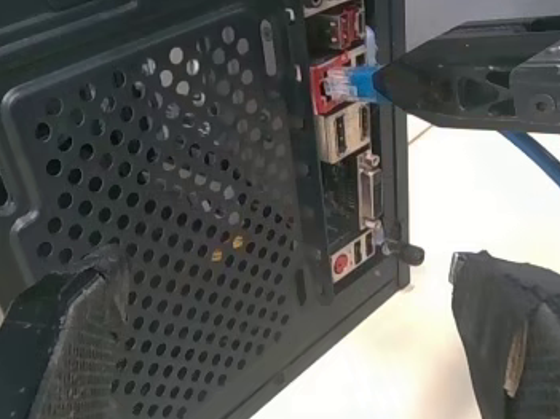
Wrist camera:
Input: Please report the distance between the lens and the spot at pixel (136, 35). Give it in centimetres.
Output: 17.4 cm
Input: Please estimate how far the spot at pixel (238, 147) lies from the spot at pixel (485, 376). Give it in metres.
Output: 0.139 m
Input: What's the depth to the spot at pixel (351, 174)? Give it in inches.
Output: 10.7 in
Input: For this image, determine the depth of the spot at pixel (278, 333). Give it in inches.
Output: 10.5 in
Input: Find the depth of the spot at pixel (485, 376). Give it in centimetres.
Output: 9.3 cm
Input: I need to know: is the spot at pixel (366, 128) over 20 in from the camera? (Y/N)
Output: N
